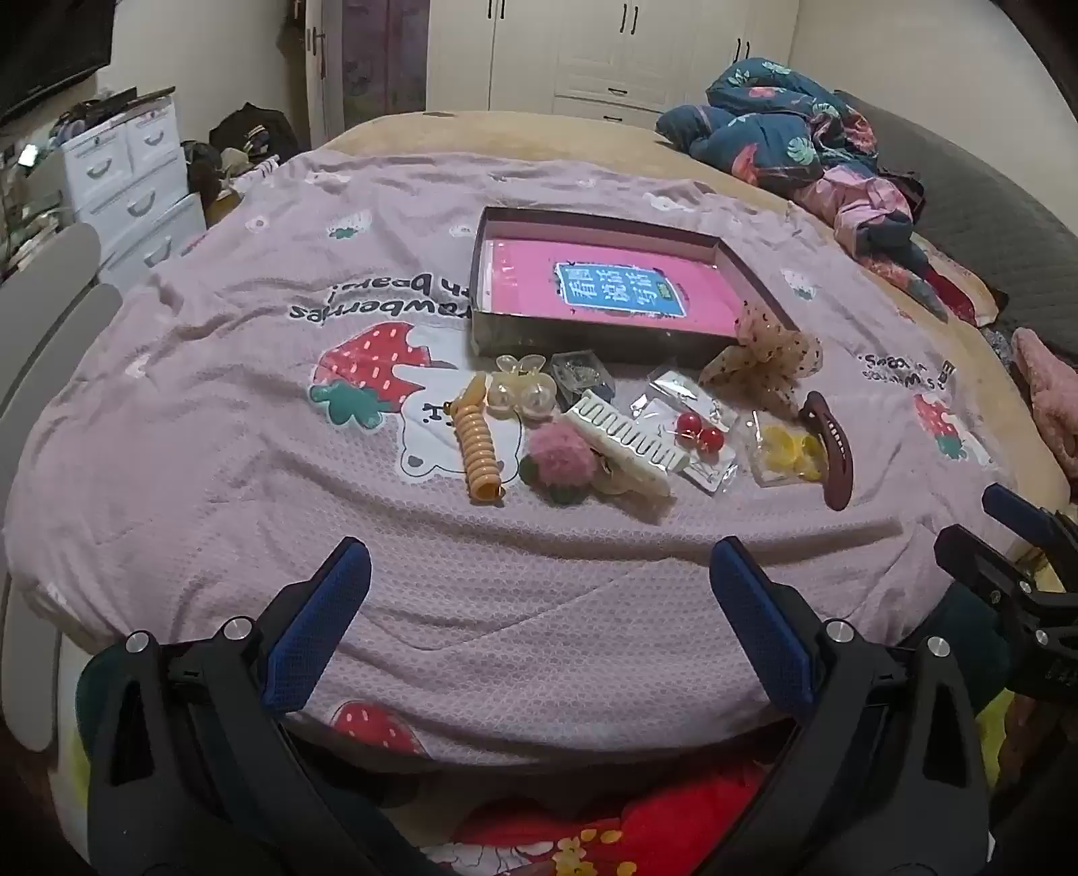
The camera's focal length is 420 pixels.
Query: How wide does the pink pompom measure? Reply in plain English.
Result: Close to 3.0cm.
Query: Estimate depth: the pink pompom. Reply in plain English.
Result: It's 22.2cm away.
